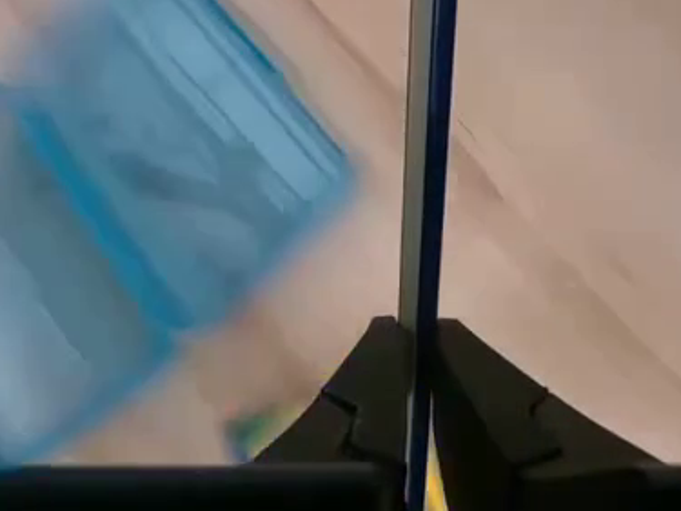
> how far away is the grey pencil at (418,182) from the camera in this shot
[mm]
approx. 93 mm
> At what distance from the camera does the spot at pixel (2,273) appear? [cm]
approx. 38 cm
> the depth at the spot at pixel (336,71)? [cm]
approx. 29 cm
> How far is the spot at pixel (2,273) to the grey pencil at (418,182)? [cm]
approx. 37 cm
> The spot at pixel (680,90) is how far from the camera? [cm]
approx. 23 cm
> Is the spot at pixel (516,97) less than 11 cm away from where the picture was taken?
no
